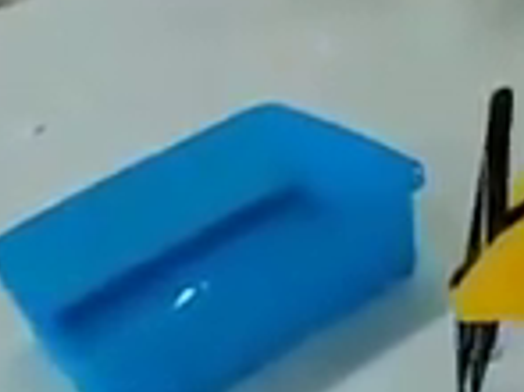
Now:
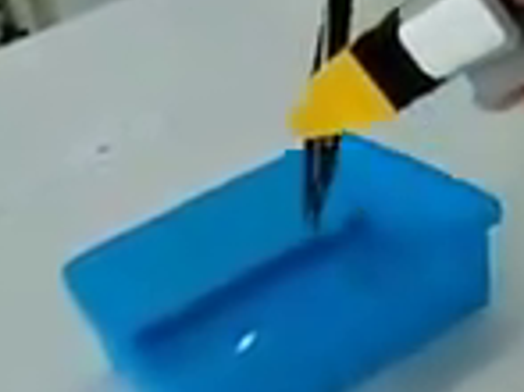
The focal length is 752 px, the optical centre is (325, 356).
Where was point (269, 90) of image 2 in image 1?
[206, 66]
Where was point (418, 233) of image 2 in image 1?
[341, 201]
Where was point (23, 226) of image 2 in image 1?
out of view
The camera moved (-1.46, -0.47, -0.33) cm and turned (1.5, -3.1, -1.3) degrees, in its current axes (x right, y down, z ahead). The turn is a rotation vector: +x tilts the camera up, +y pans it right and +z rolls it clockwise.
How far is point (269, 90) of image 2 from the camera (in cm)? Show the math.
Match in image 1: (206, 66)
Lens distortion: too large to triangulate
Depth by eye ≈ 59.5 cm
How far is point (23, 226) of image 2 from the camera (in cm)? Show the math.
Match in image 1: out of view, so can't triangulate
Depth by eye ≈ 49.8 cm
